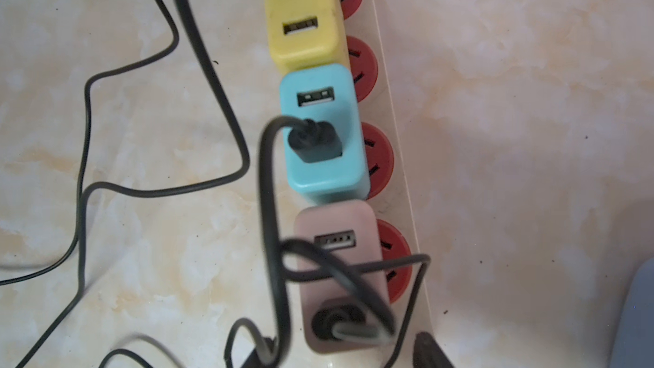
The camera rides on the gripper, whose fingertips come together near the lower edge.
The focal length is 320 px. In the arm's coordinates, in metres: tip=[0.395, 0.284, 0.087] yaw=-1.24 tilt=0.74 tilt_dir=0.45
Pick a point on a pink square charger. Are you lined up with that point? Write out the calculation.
Pink square charger: at (334, 221)
Spot straight below the gripper: (361, 318)
Error right in the picture ~ -0.004 m
Error up in the picture ~ 0.036 m
Picture right, in the arm's axes = (cos(yaw), sin(yaw)) = (cos(-1.24), sin(-1.24)) = (0.325, -0.946)
Picture up, in the arm's axes = (-sin(yaw), cos(yaw)) = (0.946, 0.325)
Move = error right * picture right + error up * picture up = -0.004 * (0.325, -0.946) + 0.036 * (0.946, 0.325) = (0.033, 0.015) m
New position = tip + move = (0.395, 0.284) + (0.033, 0.015) = (0.428, 0.299) m
Distance to move = sqrt(0.033**2 + 0.015**2) = 0.036 m
Lined up (within 0.02 m)? 0.036 >= 0.02, so no
